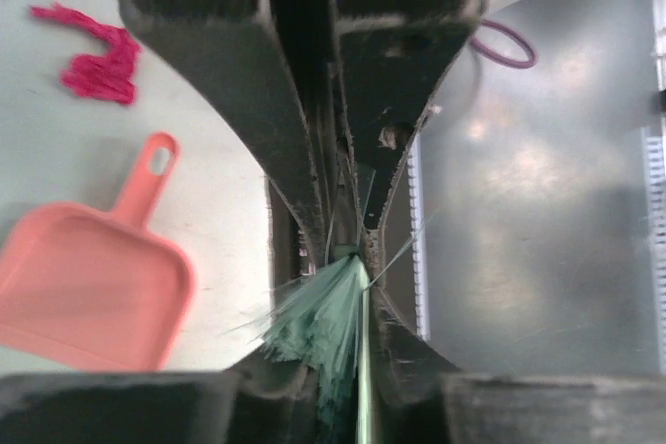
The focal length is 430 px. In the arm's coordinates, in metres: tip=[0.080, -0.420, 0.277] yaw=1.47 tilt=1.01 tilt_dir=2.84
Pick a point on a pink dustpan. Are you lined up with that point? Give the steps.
Pink dustpan: at (83, 299)
Going straight down, the gripper lands at: (267, 288)
Gap right in the picture ≈ -0.150 m
Gap up in the picture ≈ -0.007 m
Picture right, in the arm's axes = (cos(yaw), sin(yaw)) = (cos(1.47), sin(1.47)) = (0.101, 0.995)
Picture up, in the arm's axes = (-sin(yaw), cos(yaw)) = (-0.995, 0.101)
Move = gap right × picture right + gap up × picture up = -0.150 × (0.101, 0.995) + (-0.007) × (-0.995, 0.101) = (-0.008, -0.150) m
Target = tip + move = (0.080, -0.420) + (-0.008, -0.150) = (0.072, -0.570) m
Length of the move = √((-0.008)² + (-0.150)²) = 0.150 m
Lined up (within 0.02 m)? 0.150 ≥ 0.02, so no
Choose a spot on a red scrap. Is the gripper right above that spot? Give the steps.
Red scrap: at (98, 74)
Going straight down, the gripper lands at: (267, 288)
Gap right in the picture ≈ -0.145 m
Gap up in the picture ≈ 0.180 m
Picture right, in the arm's axes = (cos(yaw), sin(yaw)) = (cos(1.47), sin(1.47)) = (0.101, 0.995)
Picture up, in the arm's axes = (-sin(yaw), cos(yaw)) = (-0.995, 0.101)
Move = gap right × picture right + gap up × picture up = -0.145 × (0.101, 0.995) + 0.180 × (-0.995, 0.101) = (-0.194, -0.126) m
Target = tip + move = (0.080, -0.420) + (-0.194, -0.126) = (-0.114, -0.546) m
Length of the move = √((-0.194)² + (-0.126)²) = 0.231 m
Lined up (within 0.02 m)? 0.231 ≥ 0.02, so no
